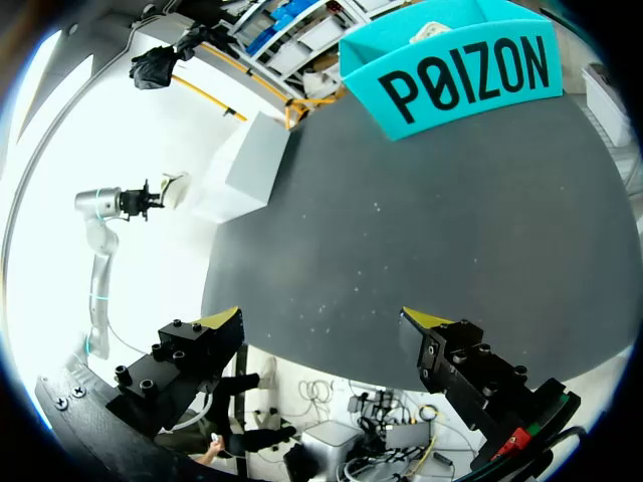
Input: Give me the depth of point column 237, row 237.
Options: 64.6 centimeters | 91.7 centimeters
Output: 64.6 centimeters
Input: Give me the depth of point column 270, row 415.
Options: 419.6 centimeters | 222.9 centimeters | 118.5 centimeters
Output: 118.5 centimeters
Input: Give me the depth of point column 335, row 262.
Options: 75.2 centimeters | 34.8 centimeters | 16.1 centimeters | 7.4 centimeters
Output: 34.8 centimeters
